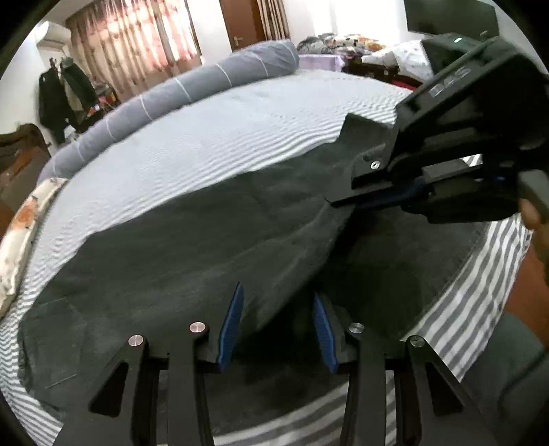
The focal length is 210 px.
Input: In terms of distance to the camera, which is greater: the point at (276, 131) or the rolled grey quilt @ (178, 93)?
a: the rolled grey quilt @ (178, 93)
b: the point at (276, 131)
Output: a: the rolled grey quilt @ (178, 93)
Input: Quick one: depth of the point at (396, 334)?
a: 22 cm
b: 36 cm
c: 61 cm
d: 13 cm
Output: d: 13 cm
Input: Determine whether the point at (318, 130) or the striped bed sheet @ (206, 137) is closer to the camera.
a: the striped bed sheet @ (206, 137)
b: the point at (318, 130)
Output: b: the point at (318, 130)
Input: What's the distance to the point at (275, 276) from the camera position?
a: 136 cm
b: 17 cm
c: 68 cm
d: 34 cm
Output: b: 17 cm
Input: Let me check the distance from the point at (319, 384) to the striped bed sheet @ (206, 137).
a: 22 cm
b: 204 cm
c: 46 cm
d: 97 cm
Output: c: 46 cm
Input: which one is more distant the point at (161, 265) or the point at (319, 384)
a: the point at (161, 265)
b: the point at (319, 384)
Output: a: the point at (161, 265)
